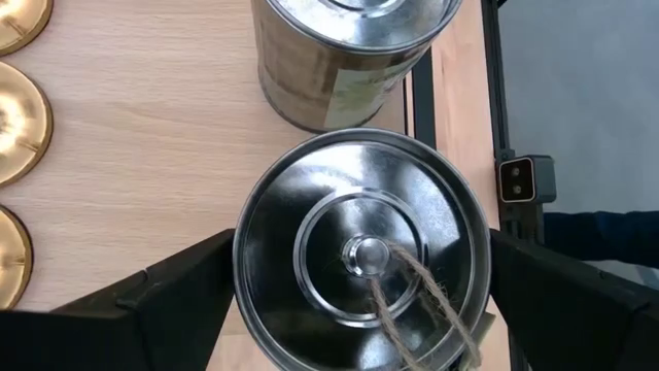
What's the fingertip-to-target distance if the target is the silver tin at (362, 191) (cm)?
2.4
